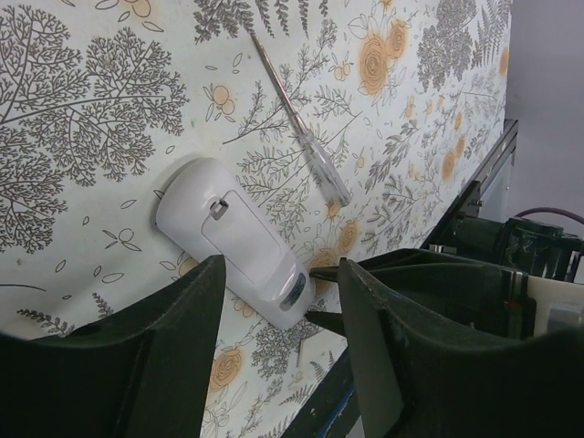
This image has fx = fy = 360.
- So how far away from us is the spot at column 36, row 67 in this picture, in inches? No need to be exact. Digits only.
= 5
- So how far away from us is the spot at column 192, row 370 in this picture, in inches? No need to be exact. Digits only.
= 4
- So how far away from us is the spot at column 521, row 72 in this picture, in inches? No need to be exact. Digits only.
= 23
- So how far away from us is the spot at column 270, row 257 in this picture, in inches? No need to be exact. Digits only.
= 8
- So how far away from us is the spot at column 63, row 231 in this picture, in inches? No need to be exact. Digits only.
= 6
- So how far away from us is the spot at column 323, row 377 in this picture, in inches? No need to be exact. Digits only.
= 13
